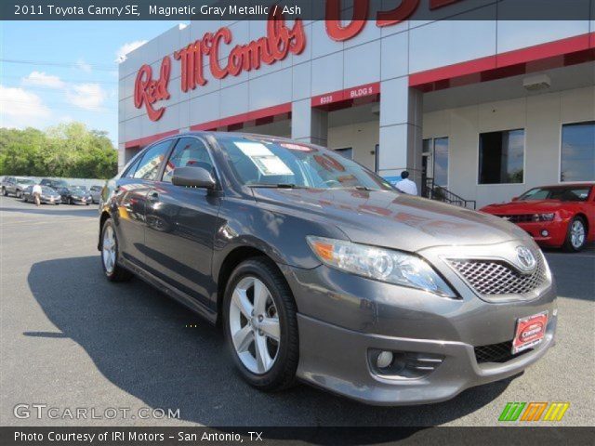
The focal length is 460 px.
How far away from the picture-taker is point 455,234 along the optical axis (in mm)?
2426

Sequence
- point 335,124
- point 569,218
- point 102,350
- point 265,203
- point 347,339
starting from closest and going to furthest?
point 347,339 < point 265,203 < point 102,350 < point 569,218 < point 335,124

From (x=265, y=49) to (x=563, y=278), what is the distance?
13.3m

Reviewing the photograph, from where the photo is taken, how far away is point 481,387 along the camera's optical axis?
111 inches

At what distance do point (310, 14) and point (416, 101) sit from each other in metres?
4.91

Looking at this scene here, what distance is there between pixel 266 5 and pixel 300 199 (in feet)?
51.2

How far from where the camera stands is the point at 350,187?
3604 mm

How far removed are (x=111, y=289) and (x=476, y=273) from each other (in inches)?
162

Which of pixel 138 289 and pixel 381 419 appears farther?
pixel 138 289

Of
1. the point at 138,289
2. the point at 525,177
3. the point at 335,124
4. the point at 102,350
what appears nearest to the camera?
the point at 102,350

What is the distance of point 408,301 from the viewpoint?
2137 mm

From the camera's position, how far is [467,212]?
10.1 feet

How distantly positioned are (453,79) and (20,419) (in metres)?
11.7

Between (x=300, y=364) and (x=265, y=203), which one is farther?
(x=265, y=203)

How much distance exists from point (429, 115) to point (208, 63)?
9335 mm

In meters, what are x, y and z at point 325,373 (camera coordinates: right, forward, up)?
(0.14, 2.28, -0.75)

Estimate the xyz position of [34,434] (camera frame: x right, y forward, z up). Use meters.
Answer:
(-1.35, 2.35, -1.09)

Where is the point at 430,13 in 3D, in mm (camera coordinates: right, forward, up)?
(3454, 11812, 5428)

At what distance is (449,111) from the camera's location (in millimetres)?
16453

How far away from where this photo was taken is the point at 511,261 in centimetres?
246

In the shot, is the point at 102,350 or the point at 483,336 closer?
the point at 483,336

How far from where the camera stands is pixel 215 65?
738 inches

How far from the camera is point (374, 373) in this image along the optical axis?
7.07 feet
